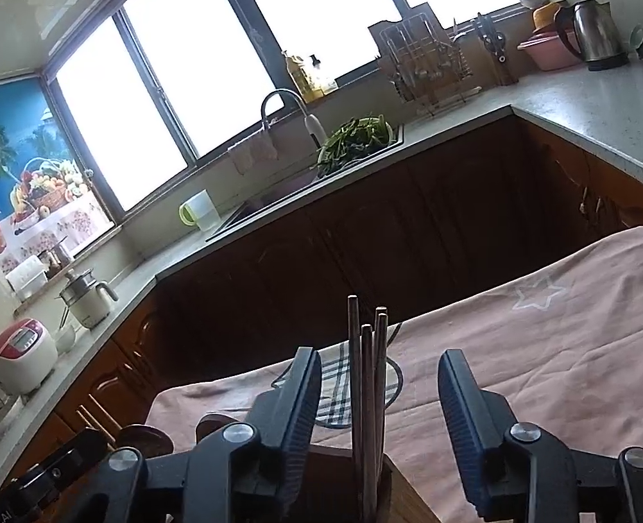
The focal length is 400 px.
Q1. Estimate depth: pixel (x=251, y=154). Measure in meters.
A1. 1.75 m

Q2. I need the actual distance from pixel (x=536, y=81) to pixel (x=311, y=303), not the on-screen one. Measure in meters.
A2. 1.12 m

Q3. Estimate the true distance between pixel (x=251, y=154) and pixel (x=411, y=387). Measure in meters.
A3. 1.56 m

Q4. I'd like to know how much farther pixel (x=311, y=303) is than pixel (x=98, y=337) from where the camera is. Measure in meters.
A4. 0.25 m

